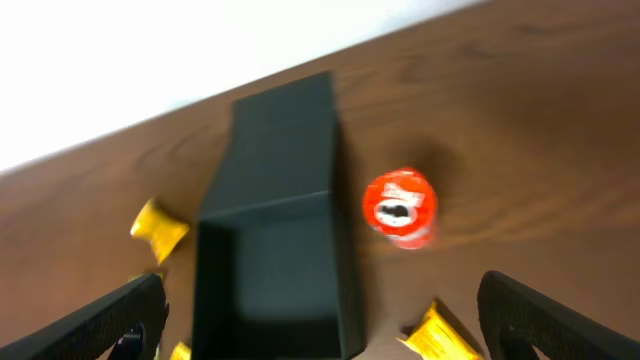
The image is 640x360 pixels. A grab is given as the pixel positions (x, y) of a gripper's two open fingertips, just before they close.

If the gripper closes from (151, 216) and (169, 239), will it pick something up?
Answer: No

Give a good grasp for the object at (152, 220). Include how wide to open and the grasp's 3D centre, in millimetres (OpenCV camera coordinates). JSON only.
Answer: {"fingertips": [[148, 243], [171, 212]], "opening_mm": 66, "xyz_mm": [-272, 86, 559]}

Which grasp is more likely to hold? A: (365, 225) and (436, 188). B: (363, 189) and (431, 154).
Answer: A

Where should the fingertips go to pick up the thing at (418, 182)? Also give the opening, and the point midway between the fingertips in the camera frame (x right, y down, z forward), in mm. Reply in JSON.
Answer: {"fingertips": [[366, 229], [439, 190]], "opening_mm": 90, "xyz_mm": [94, 36, 359]}

